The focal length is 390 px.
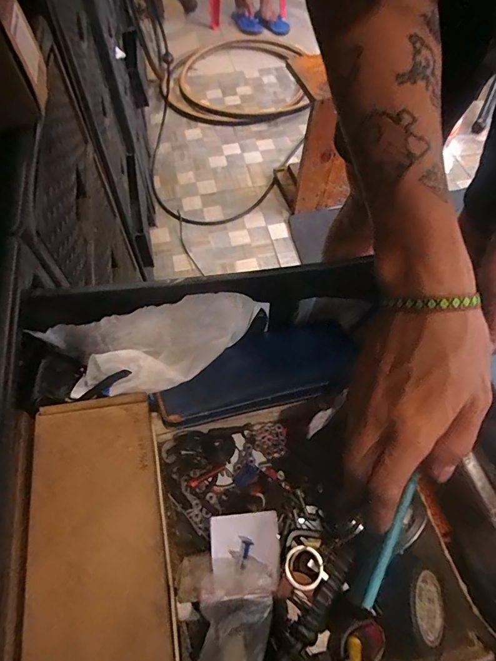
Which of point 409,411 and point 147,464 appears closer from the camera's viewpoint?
point 409,411

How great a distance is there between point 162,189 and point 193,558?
1.390 metres

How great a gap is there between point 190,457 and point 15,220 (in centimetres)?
24.2

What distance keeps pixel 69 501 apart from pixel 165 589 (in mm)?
83

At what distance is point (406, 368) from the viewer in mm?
250

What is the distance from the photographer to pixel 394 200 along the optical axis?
0.249 m

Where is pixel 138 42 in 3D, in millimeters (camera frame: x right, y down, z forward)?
(-435, -1142, 1558)

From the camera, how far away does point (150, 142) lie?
158.8 centimetres

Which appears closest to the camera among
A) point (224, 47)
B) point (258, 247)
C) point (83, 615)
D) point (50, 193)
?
point (83, 615)

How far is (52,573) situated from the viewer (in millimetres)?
234

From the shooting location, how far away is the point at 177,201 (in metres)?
1.433

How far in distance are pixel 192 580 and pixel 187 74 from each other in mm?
2158

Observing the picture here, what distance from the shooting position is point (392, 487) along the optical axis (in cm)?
25.5

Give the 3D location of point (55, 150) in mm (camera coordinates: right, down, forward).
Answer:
(-203, -190, 413)

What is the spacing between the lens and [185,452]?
0.353m

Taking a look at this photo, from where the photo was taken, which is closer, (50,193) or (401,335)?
(401,335)

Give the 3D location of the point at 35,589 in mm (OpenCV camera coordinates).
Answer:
(-123, 150, 228)

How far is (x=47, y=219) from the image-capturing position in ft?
1.167

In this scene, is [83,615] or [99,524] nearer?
[83,615]

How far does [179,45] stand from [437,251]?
2395 mm

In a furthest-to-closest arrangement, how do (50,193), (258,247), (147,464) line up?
(258,247), (50,193), (147,464)

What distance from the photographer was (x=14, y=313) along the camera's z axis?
255 millimetres

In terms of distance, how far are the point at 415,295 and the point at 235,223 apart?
46.99 inches
